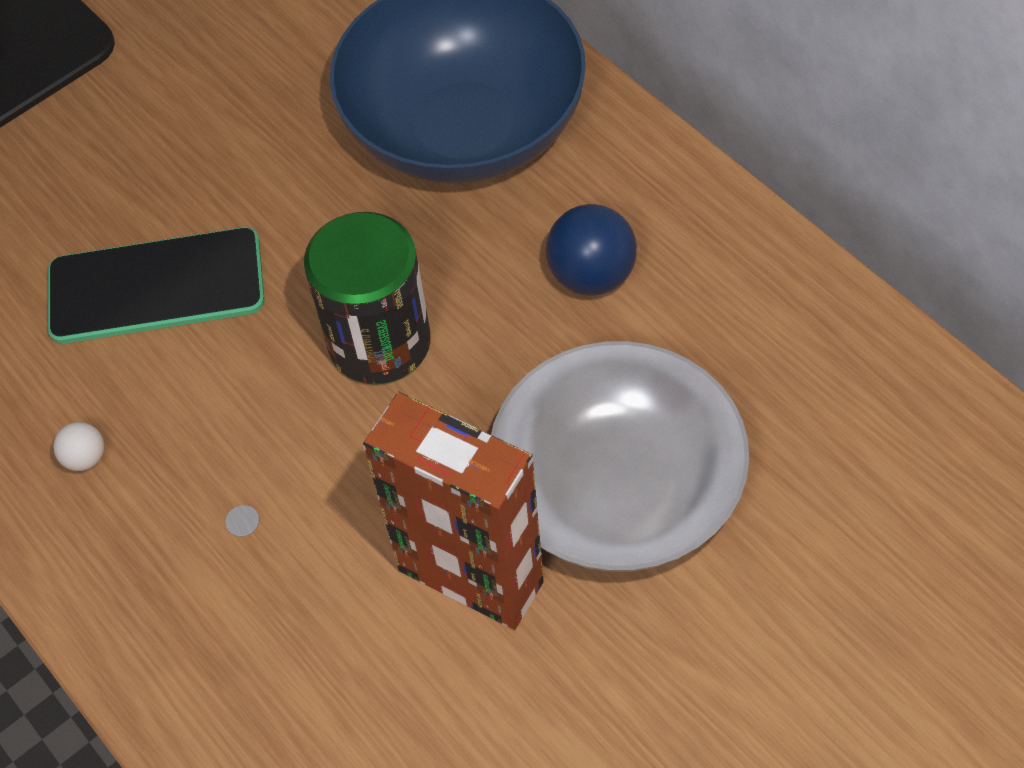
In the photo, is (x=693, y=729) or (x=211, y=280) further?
(x=211, y=280)

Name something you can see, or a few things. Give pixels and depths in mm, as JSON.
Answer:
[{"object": "coin", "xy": [242, 521], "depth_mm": 1045}, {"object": "bowl", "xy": [627, 453], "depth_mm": 1054}]

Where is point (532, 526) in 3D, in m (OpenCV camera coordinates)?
(0.012, 0.085, 0.927)

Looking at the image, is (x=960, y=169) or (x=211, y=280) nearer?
(x=211, y=280)

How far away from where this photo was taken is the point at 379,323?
102.8cm

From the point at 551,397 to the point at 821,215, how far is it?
0.586 meters

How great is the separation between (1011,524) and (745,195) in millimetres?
315

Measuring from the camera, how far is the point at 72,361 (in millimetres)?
1121

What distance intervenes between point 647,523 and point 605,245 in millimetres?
196

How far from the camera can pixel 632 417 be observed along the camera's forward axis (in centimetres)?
106.6

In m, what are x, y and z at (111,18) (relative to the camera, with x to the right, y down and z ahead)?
(-0.333, -0.304, 1.293)

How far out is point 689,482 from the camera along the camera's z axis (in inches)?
40.87

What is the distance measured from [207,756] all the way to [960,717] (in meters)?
0.464

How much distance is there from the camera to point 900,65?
130.4 cm

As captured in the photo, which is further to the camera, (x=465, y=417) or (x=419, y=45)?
(x=419, y=45)

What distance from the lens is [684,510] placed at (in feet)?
3.366

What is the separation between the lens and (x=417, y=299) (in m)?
1.045

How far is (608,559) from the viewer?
1.000 m
